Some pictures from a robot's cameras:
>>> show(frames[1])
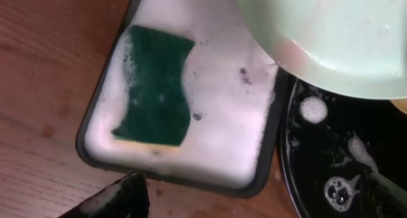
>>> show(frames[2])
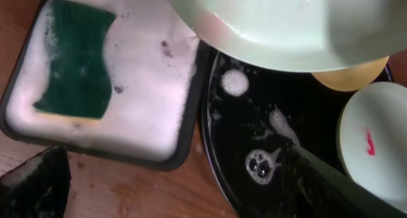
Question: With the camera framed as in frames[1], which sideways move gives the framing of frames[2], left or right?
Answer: right

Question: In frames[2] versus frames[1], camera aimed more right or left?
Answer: right

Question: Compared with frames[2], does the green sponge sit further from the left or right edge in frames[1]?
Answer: left

